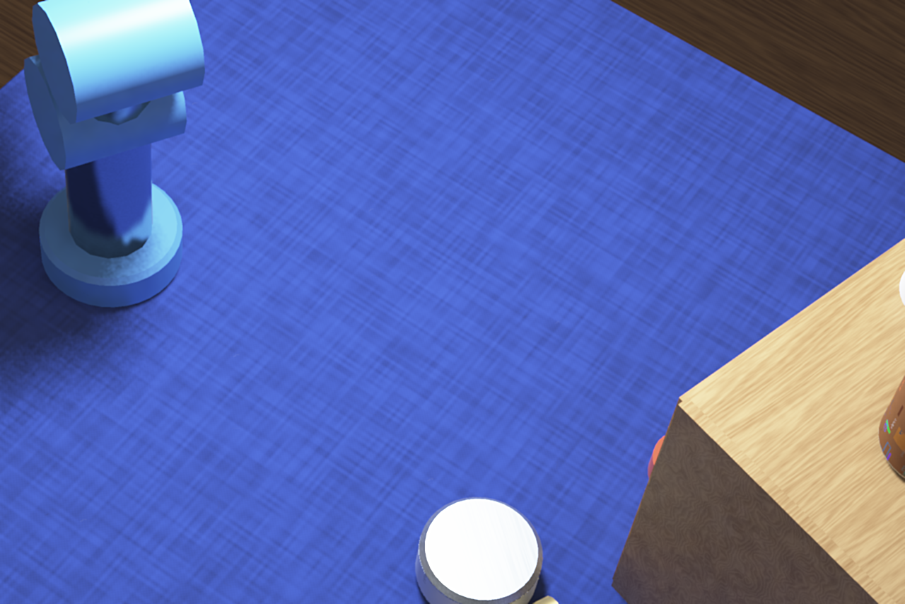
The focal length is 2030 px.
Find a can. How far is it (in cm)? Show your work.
Pixel: (479, 554)
Opposite edges: (418, 550), (541, 550)
Size in pixels = 541 - 418 = 123 px
Actual size: about 8.5 cm
Depth = focal length * actual size / size in pixels = 2030 * 8.5 / 123 = 140.3 cm
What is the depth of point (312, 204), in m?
1.577
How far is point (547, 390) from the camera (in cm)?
150.0
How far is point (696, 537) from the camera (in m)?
1.284
